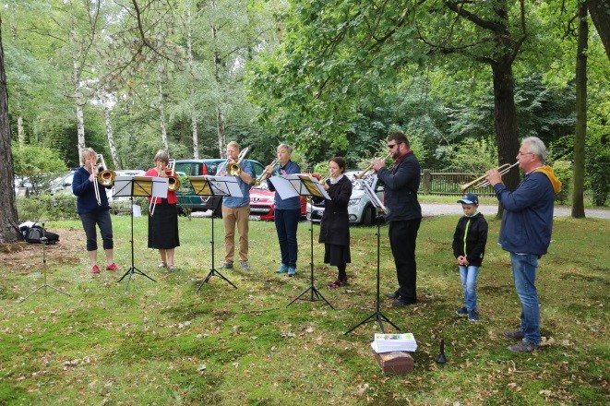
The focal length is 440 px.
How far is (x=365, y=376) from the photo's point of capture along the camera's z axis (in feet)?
12.7

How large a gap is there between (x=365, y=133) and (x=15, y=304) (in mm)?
26746

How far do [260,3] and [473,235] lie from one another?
29.0 ft

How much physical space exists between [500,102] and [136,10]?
368 inches

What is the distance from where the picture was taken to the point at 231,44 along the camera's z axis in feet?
75.3

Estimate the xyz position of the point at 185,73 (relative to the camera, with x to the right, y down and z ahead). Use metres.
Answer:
(-2.35, -2.56, 8.67)

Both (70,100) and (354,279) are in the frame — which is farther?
(70,100)

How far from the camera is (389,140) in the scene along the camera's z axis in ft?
17.6

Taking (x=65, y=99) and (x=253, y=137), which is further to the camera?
(x=253, y=137)

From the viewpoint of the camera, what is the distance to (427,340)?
455 cm

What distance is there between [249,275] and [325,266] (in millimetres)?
1476

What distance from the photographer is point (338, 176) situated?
6121 millimetres

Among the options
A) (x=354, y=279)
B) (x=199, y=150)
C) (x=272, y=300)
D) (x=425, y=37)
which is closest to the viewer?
(x=272, y=300)

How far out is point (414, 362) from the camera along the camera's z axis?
4.11 meters

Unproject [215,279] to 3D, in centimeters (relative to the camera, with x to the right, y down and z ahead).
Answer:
(-139, 119, 684)

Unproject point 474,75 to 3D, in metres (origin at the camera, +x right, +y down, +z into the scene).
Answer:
(4.88, -3.67, 12.61)

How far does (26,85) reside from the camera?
64.1 ft

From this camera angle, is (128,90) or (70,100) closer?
(128,90)

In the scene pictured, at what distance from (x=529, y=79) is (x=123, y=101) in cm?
2238

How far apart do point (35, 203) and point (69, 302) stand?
8.27 metres

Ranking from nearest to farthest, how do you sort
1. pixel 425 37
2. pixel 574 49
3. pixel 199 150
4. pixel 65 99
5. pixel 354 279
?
pixel 354 279 → pixel 425 37 → pixel 574 49 → pixel 65 99 → pixel 199 150

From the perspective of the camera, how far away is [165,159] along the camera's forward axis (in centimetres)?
689

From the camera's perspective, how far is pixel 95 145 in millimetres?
31844
